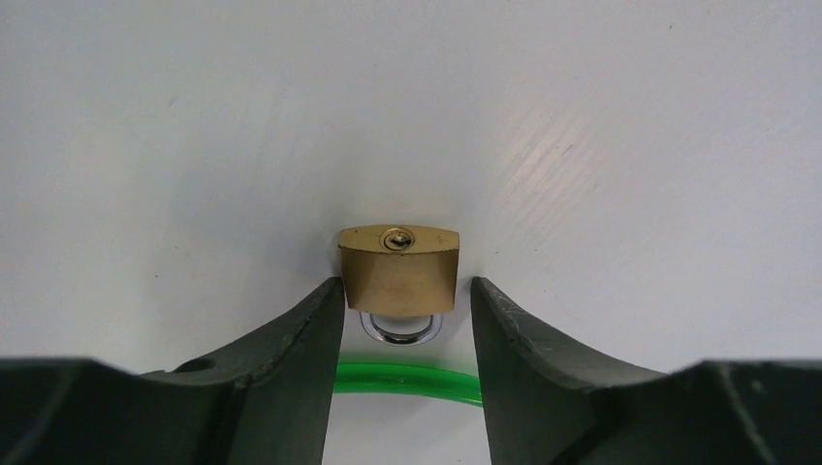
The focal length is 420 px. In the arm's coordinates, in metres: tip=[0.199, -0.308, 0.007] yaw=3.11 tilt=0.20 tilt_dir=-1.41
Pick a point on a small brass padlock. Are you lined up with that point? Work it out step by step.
Small brass padlock: pixel (397, 259)
Where the gripper would land: (407, 282)
Error right in the picture ≈ -0.002 m
Error up in the picture ≈ 0.024 m
Picture right, in the arm's axes = (cos(yaw), sin(yaw)) = (cos(3.11), sin(3.11)) = (-1.000, 0.032)
Picture up, in the arm's axes = (-sin(yaw), cos(yaw)) = (-0.032, -1.000)
Move = error right * picture right + error up * picture up = -0.002 * (-1.000, 0.032) + 0.024 * (-0.032, -1.000) = (0.001, -0.024) m
Target = tip + move = (0.199, -0.308) + (0.001, -0.024) = (0.200, -0.332) m
Distance to move = sqrt(0.001^2 + (-0.024)^2) = 0.024 m
Lined up (within 0.02 m)? 0.024 >= 0.02, so no
